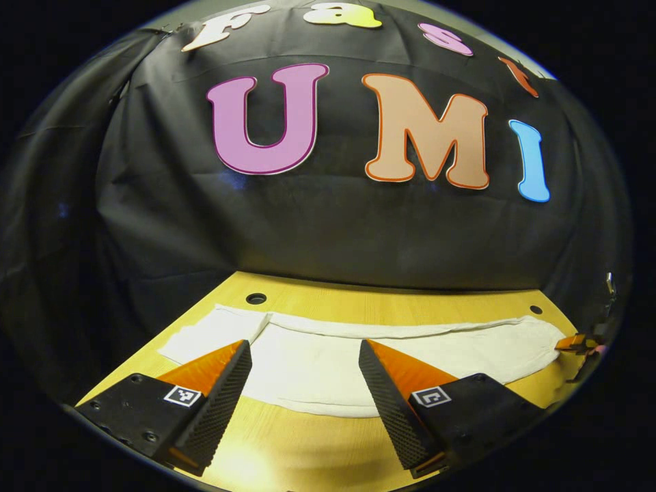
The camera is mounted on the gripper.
The camera sees the black cloth wall seen at (316, 226) at a depth of 52 cm.
The spot at (452, 267) is at a depth of 52 cm.
Seen from the camera, the wooden table seen at (364, 311) lies at a depth of 50 cm.
